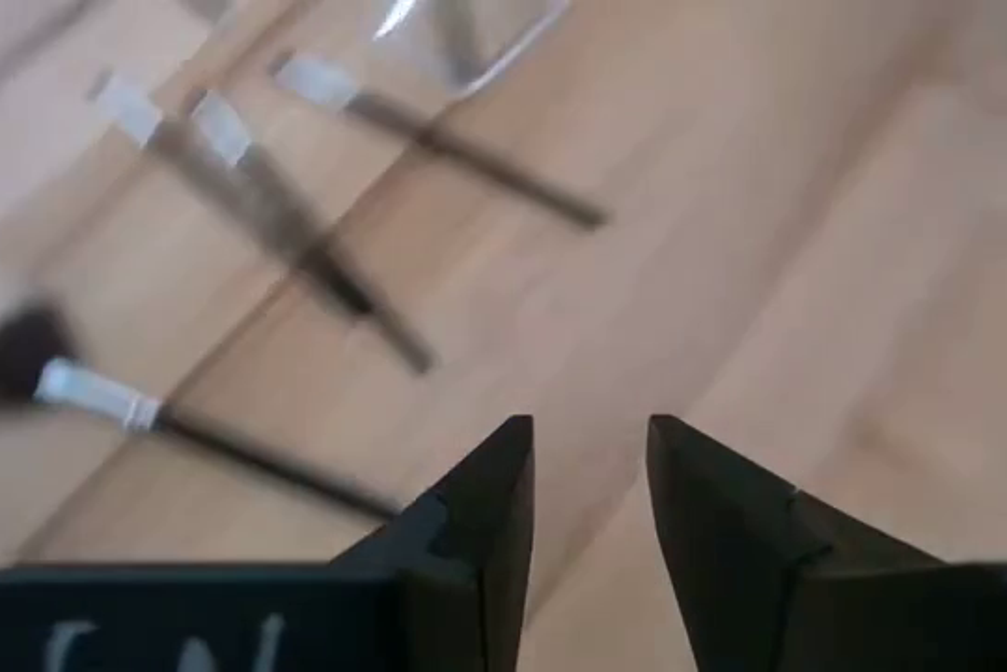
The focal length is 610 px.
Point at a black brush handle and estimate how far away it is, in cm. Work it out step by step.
Location: (379, 111)
Endpoints: (355, 98), (602, 222)
Size in the image = √((602 − 355)² + (222 − 98)²) = 276 px
Actual size ≈ 10.4 cm
Depth = focal length × actual size / size in the image = 610 × 10.4 / 276 = 23.0 cm
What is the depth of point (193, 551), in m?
0.18
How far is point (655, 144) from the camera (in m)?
0.23
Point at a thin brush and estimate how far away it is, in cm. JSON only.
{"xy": [331, 267], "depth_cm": 21.0}
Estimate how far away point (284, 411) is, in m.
0.20
